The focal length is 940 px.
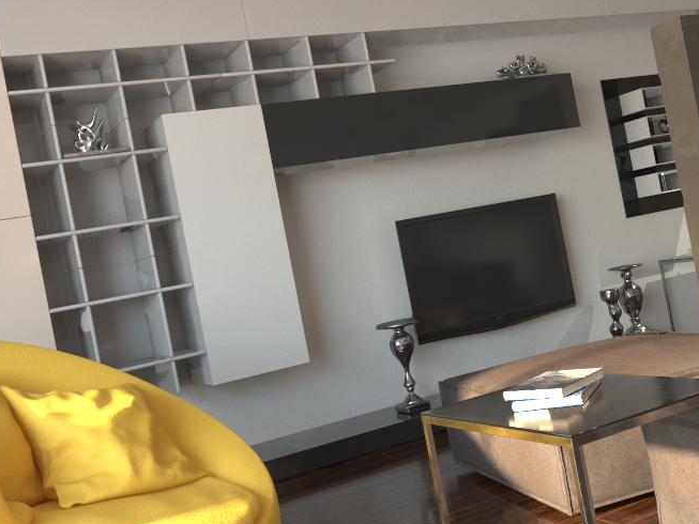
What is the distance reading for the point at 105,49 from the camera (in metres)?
4.32

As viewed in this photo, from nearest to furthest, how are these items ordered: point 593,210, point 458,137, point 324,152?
point 324,152
point 458,137
point 593,210

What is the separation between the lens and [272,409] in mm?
4926

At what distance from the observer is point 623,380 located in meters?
2.21

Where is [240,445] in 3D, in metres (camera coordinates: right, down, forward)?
(-0.34, 0.57, 2.96)

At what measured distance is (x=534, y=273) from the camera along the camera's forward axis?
18.0 feet

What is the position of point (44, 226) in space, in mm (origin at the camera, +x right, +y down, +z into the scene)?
(-1431, -170, 4509)

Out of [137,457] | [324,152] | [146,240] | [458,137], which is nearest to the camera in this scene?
[137,457]

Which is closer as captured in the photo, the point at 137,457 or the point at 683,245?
the point at 137,457

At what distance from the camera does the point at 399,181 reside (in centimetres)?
532

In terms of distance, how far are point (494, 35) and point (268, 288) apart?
7.15 feet

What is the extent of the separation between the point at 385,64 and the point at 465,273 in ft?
4.09

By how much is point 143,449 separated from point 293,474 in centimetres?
186

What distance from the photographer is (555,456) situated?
3.01 meters

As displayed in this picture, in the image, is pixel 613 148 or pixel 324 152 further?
pixel 613 148

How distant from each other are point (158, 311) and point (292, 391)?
936 mm

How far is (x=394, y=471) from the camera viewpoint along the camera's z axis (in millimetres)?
4167

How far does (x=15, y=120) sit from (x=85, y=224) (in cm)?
57

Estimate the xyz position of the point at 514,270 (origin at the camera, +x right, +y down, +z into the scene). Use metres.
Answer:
(0.96, 0.05, 5.44)

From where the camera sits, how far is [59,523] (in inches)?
92.5

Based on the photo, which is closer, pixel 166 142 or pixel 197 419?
pixel 197 419

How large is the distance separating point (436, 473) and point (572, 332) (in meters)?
3.63

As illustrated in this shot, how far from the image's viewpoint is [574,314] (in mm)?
5760
